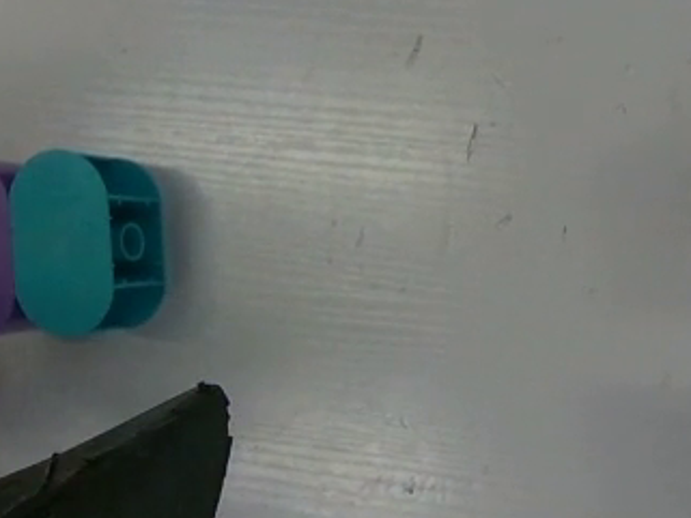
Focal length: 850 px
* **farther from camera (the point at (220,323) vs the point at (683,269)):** the point at (220,323)
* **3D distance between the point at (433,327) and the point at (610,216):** 71 millimetres
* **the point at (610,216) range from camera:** 265 millimetres
